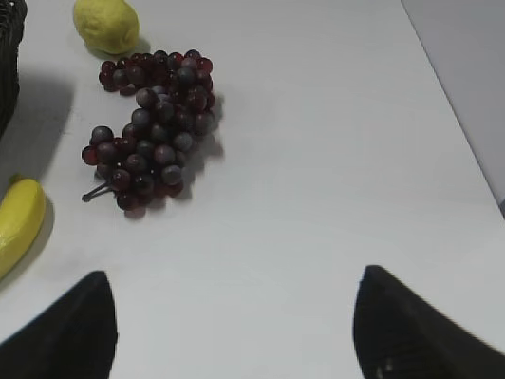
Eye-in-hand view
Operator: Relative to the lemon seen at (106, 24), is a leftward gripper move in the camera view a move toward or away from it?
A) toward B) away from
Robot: A
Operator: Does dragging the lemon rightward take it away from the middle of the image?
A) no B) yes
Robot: A
